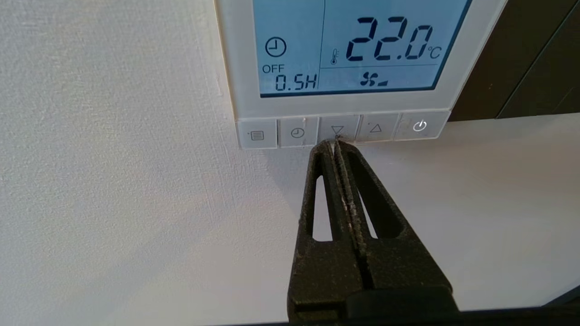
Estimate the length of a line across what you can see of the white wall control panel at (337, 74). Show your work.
Actual size ≈ 8.1 cm
Edges: (227, 74), (469, 74)
Size in the image = 469 - 227 = 242 px
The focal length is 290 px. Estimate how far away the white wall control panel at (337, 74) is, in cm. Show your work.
Depth = focal length * actual size / size in the image = 290 * 8.1 / 242 = 9.7 cm
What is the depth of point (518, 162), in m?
0.170
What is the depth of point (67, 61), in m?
0.100
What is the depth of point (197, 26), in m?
0.097
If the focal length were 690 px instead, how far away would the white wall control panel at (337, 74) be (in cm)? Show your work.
Depth = focal length * actual size / size in the image = 690 * 8.1 / 242 = 23.1 cm
